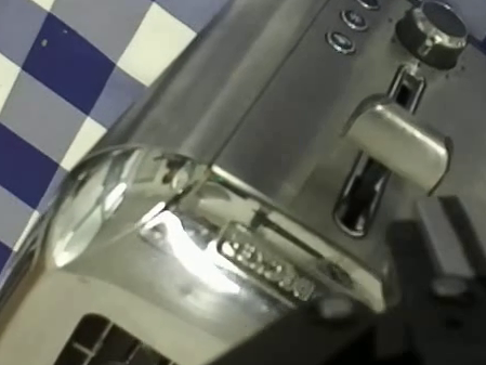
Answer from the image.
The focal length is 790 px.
**For grasp planning: is the width of the small metallic lever more than 30 mm?
[A] Yes
[B] No**
[B]

**Is the round knob narrower than a width of 10 mm?
[A] No
[B] Yes**
[A]

**Picture-wise, does getting the small metallic lever to the round knob require moving it down or up?
[A] up
[B] down**
[A]

